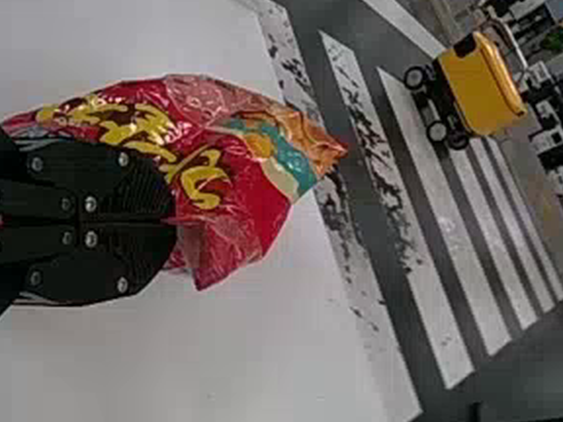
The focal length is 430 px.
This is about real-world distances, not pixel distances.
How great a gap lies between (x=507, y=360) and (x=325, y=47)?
2409 mm

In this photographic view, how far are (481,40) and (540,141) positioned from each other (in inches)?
219.05

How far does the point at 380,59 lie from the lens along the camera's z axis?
340.9 centimetres

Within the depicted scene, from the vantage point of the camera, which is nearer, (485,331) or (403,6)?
(485,331)

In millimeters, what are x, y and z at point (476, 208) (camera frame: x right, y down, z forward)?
(1733, -26, 3675)

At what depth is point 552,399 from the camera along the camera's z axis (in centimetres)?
314.2

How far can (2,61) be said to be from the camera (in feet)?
1.030

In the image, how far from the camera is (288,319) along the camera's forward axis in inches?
15.79

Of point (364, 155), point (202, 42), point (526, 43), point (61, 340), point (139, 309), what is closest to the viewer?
point (61, 340)

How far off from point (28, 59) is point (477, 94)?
3481 mm

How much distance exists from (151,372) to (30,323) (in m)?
0.082

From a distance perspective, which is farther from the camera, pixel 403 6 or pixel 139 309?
pixel 403 6

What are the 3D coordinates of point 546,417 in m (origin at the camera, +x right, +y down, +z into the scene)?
(1.915, 1.495, 2.906)

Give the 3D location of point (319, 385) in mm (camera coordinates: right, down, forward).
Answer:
(36, 164, 393)

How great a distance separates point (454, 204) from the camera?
3286mm

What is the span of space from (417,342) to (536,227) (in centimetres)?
430.2

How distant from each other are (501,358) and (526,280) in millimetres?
1576

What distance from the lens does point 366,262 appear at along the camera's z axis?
199.4 cm

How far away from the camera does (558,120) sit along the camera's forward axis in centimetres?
756.1

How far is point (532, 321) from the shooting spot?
139.84 inches

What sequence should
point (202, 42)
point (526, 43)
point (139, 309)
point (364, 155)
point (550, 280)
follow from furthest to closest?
point (526, 43) > point (550, 280) > point (364, 155) > point (202, 42) > point (139, 309)

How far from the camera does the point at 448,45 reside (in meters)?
5.892

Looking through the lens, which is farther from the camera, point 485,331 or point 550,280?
point 550,280
